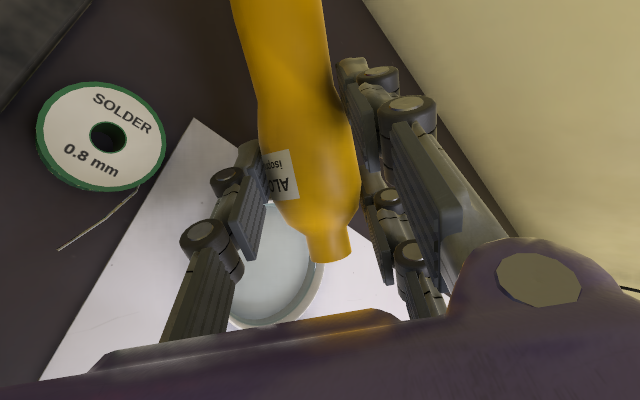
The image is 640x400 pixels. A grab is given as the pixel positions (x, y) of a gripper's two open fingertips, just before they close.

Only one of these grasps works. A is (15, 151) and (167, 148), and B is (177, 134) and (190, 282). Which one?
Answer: A

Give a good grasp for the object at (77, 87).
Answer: [[2, 170], [178, 159]]

